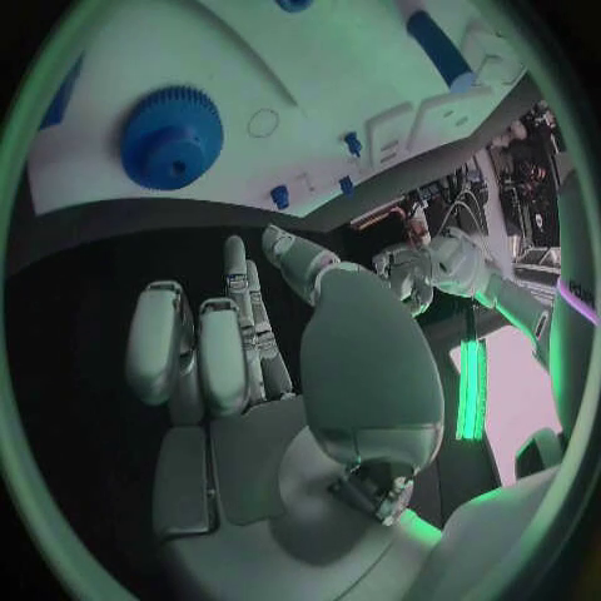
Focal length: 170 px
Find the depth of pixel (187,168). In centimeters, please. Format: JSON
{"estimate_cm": 7.5}
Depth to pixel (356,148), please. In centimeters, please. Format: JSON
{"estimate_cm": 14.5}
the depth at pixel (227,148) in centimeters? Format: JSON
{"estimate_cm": 10.3}
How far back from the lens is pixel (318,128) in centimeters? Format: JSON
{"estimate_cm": 12.0}
